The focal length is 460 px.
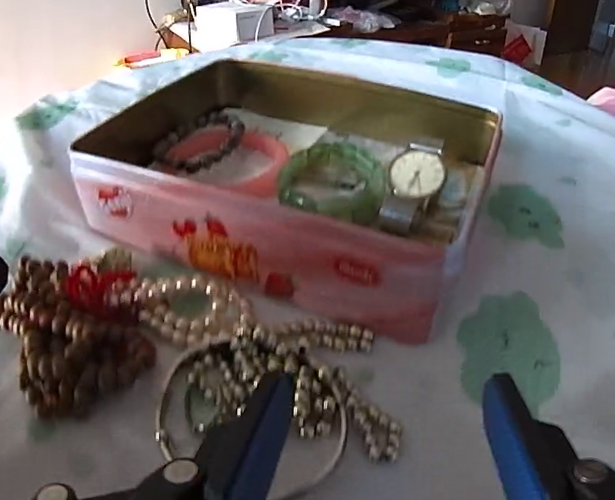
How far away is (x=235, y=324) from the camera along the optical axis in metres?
0.175

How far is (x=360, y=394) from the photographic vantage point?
0.491ft

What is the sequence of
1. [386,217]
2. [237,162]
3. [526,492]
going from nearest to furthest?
[526,492] → [386,217] → [237,162]

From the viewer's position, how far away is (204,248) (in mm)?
190

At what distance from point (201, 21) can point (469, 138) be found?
1.195 metres

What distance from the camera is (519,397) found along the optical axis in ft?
0.308

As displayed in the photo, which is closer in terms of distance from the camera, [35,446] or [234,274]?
[35,446]

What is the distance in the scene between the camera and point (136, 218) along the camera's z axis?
7.90 inches

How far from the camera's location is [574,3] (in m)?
2.606

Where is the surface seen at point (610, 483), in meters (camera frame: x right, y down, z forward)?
(0.052, 0.042, 0.059)

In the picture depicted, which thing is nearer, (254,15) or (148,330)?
(148,330)

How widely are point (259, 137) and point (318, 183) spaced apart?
0.187 ft

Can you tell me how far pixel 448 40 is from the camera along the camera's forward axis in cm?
164.9

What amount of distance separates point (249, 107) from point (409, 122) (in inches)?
4.68

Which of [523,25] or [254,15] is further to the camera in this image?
[523,25]

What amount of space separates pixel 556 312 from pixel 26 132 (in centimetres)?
37.1

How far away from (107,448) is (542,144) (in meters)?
0.323

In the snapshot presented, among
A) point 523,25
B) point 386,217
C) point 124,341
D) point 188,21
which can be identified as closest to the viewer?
point 124,341

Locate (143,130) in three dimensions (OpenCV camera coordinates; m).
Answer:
(-0.100, -0.071, 0.256)

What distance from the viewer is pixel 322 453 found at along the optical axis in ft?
0.444

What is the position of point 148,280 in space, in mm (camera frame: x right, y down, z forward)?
(-68, 12, 184)

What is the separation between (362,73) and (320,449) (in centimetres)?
33.8

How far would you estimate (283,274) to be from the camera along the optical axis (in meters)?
0.176
